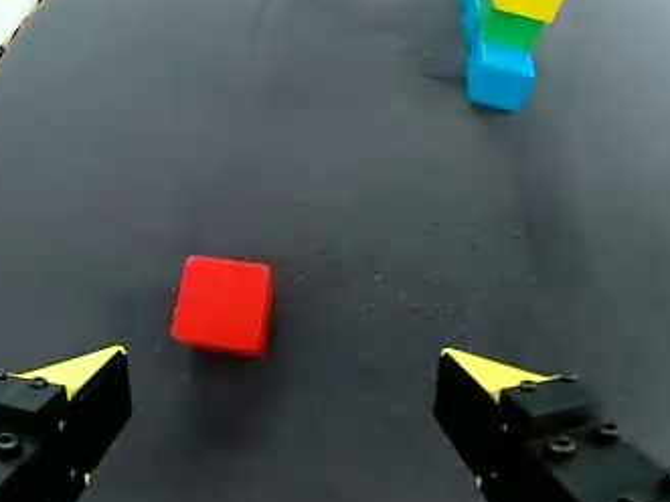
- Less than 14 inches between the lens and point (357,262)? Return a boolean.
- True
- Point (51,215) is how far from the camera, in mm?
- Estimated at 177 millimetres.
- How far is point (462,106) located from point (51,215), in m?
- 0.225 metres or so.
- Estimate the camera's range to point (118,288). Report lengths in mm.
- I'd say 169 millimetres.
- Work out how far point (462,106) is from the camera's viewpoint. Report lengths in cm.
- Point (462,106) sits about 21.9 centimetres away.
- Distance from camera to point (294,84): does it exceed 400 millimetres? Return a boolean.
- False
